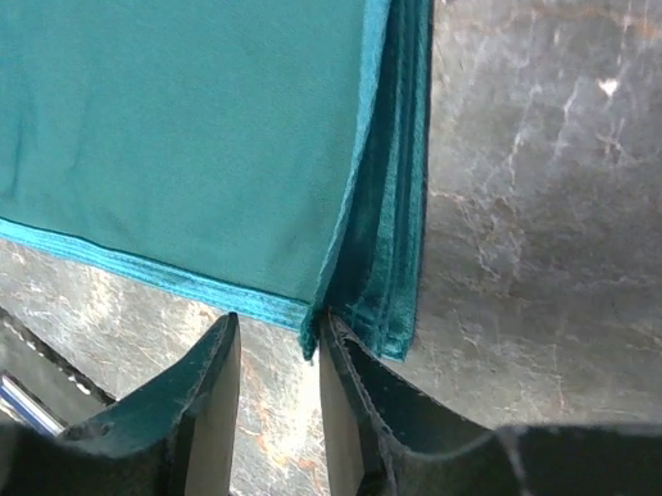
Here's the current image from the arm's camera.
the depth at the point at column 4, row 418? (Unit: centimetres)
Approx. 32.1 centimetres
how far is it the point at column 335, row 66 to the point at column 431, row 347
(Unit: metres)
Approx. 0.076 metres
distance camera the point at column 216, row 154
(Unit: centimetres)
Approx. 16.2 centimetres
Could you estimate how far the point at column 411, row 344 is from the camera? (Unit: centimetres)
Approx. 15.3 centimetres
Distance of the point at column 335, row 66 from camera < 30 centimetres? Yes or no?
Yes
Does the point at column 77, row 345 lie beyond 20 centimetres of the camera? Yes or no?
Yes
